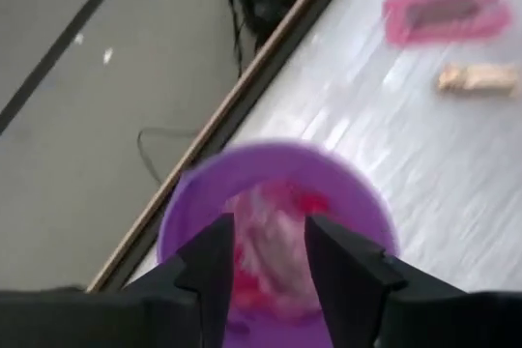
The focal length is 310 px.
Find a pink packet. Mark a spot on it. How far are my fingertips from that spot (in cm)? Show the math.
Where the fingertips would meet: at (273, 232), depth ≈ 11.0 cm
Pink packet: at (422, 20), depth ≈ 31.4 cm
Forward = object depth - fingertip depth = 31.4 - 11.0 = 20.4 cm
Right of the fingertips ≈ 17.1 cm
Down from the fingertips ≈ -17.7 cm
Straight-line distance = √(forward² + right² + down²) = √(20.4² + 17.1² + (-17.7)²) = 32.0 cm
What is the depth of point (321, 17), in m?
0.332
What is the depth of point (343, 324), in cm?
7.9
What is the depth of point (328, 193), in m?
0.238
